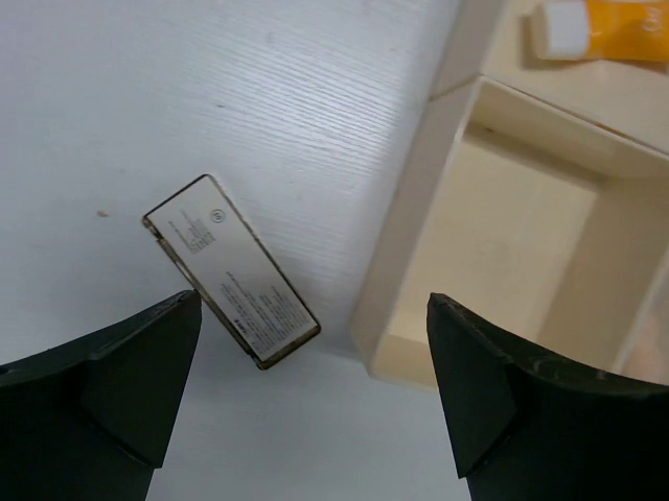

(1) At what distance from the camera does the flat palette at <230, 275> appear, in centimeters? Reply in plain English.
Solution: The flat palette at <230, 275> appears at a camera distance of 26.4 centimeters.
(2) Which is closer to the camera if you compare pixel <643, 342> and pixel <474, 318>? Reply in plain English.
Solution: Comparing pixel <643, 342> with pixel <474, 318>, the nearer to the camera is pixel <474, 318>.
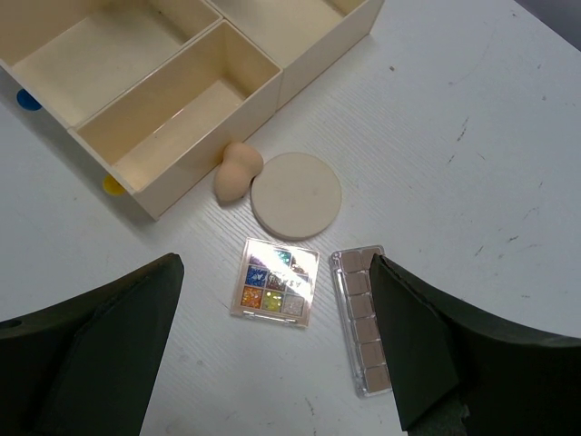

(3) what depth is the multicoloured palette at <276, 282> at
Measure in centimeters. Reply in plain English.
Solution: By my estimate, the multicoloured palette at <276, 282> is 32.8 centimeters from the camera.
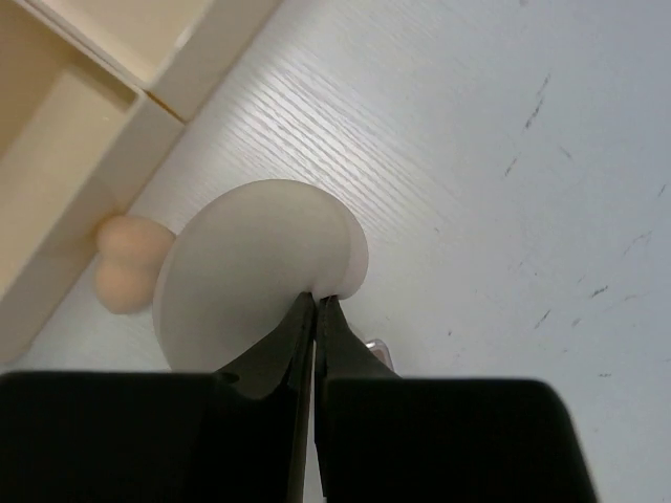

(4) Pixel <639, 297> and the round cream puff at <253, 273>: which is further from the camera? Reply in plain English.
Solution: Between pixel <639, 297> and the round cream puff at <253, 273>, the one lying at greater depth is pixel <639, 297>.
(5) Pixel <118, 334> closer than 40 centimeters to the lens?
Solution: Yes
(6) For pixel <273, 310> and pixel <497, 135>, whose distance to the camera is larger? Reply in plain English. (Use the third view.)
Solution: Between pixel <273, 310> and pixel <497, 135>, the more distant from the lens is pixel <497, 135>.
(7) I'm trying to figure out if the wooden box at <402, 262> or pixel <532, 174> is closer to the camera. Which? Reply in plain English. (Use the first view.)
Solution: Depth-wise, of the wooden box at <402, 262> and pixel <532, 174>, the nearer is the wooden box at <402, 262>.
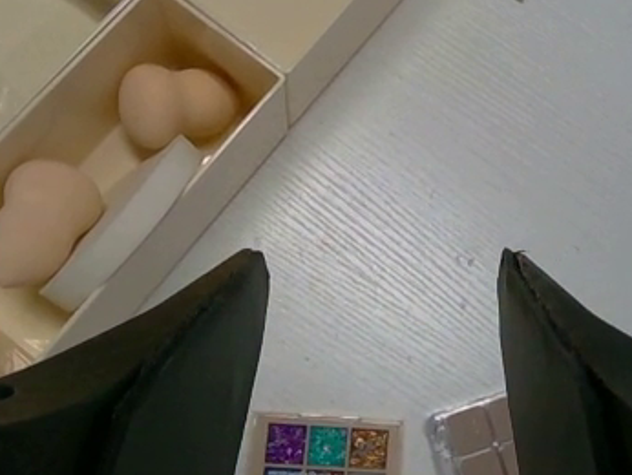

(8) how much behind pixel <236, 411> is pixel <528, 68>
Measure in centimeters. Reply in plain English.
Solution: Seen from the camera, pixel <528, 68> lies further off than pixel <236, 411> by about 25.5 centimeters.
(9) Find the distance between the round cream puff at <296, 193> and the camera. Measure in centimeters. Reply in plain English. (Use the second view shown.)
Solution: The estimated depth of the round cream puff at <296, 193> from the camera is 34.7 centimeters.
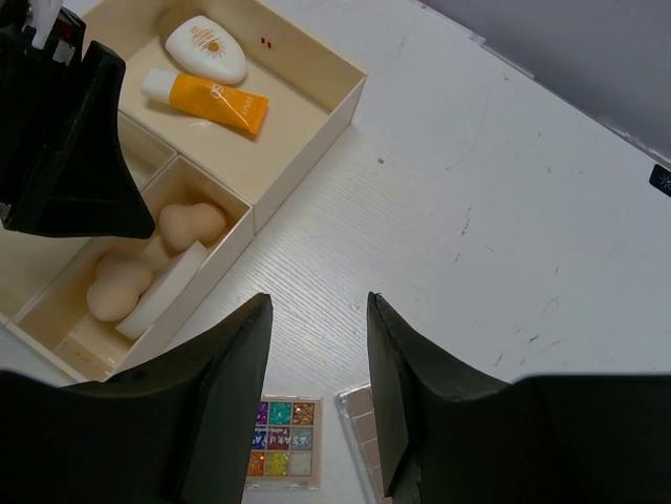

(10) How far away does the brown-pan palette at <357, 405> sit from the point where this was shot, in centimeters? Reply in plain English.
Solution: By my estimate, the brown-pan palette at <357, 405> is 34.9 centimeters from the camera.
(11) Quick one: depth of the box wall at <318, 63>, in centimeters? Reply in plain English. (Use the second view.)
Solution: By my estimate, the box wall at <318, 63> is 36.7 centimeters from the camera.
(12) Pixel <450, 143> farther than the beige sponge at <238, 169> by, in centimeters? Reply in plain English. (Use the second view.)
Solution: The difference in camera distance, pixel <450, 143> minus the beige sponge at <238, 169>, is 7.4 centimeters.
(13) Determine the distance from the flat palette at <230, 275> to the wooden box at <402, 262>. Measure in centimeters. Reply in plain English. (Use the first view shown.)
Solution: The distance of the flat palette at <230, 275> from the wooden box at <402, 262> is about 11.1 centimeters.
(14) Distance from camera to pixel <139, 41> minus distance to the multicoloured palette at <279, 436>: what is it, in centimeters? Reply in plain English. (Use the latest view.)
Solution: Compared with the multicoloured palette at <279, 436>, pixel <139, 41> is farther from the lens by 8.0 centimeters.
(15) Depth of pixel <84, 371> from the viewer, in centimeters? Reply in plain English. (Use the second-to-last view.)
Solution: Pixel <84, 371> sits 9.0 centimeters from the camera.
